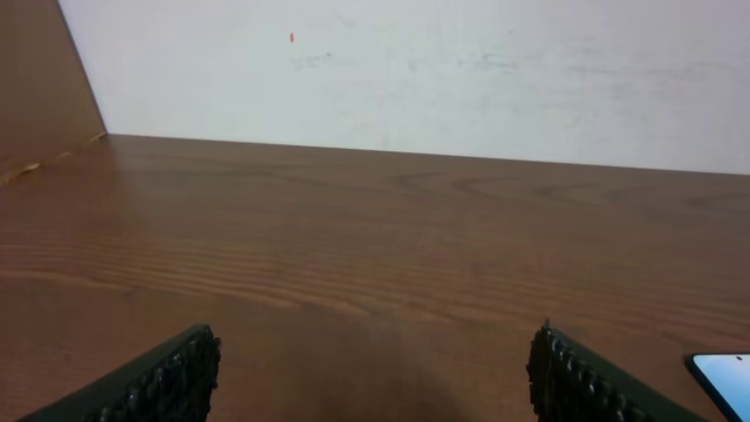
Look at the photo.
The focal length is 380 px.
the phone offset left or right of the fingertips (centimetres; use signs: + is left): -25
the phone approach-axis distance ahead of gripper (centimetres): 12
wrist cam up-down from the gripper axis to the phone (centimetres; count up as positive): -15
